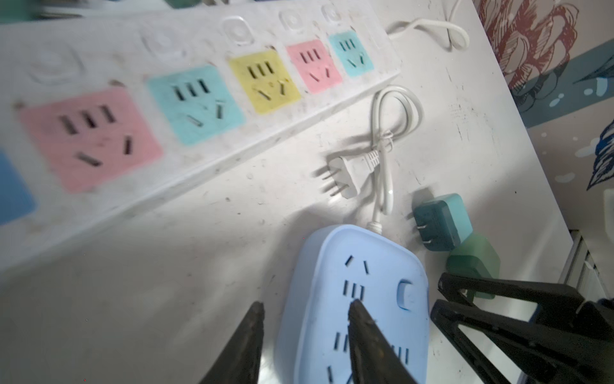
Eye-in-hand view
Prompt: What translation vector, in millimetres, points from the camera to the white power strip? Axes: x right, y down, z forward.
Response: (-81, -10, 85)

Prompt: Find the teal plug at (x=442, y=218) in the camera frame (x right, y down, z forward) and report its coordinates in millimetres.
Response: (123, 26, 193)

